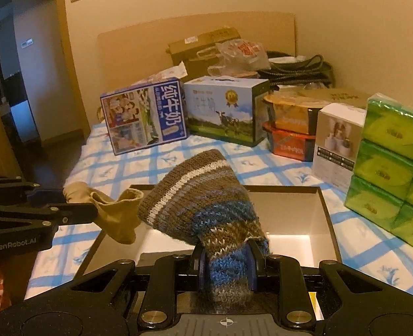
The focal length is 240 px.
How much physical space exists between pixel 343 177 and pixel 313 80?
84.1 cm

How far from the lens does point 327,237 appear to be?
314mm

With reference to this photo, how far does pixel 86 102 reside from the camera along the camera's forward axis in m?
1.54

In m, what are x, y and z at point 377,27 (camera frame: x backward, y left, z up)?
(-0.800, -0.760, 0.671)

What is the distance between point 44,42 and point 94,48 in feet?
4.76

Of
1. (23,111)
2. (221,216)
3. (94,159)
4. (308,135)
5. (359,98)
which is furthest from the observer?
(23,111)

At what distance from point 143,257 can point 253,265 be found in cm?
38.0

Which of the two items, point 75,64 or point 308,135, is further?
point 75,64

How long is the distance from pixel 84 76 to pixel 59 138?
1.59 m

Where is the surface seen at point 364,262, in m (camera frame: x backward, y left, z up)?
(-0.353, -0.280, -0.165)

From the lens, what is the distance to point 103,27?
4.310 feet

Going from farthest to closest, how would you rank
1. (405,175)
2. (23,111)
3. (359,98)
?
(23,111) > (359,98) > (405,175)

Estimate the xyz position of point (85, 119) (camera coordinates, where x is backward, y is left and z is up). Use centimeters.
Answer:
(-159.2, 85.6, 35.1)

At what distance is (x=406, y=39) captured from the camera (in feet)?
2.17

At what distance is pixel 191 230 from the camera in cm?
13.0

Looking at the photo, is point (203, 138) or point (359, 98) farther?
point (359, 98)

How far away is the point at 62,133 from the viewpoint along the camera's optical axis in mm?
2637

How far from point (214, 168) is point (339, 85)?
137.2 centimetres

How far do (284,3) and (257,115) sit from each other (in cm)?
124.1

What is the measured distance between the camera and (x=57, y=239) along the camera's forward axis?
0.50 metres

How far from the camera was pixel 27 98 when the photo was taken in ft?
7.64

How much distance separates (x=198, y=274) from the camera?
0.290 ft

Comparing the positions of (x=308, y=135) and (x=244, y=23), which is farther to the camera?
(x=244, y=23)
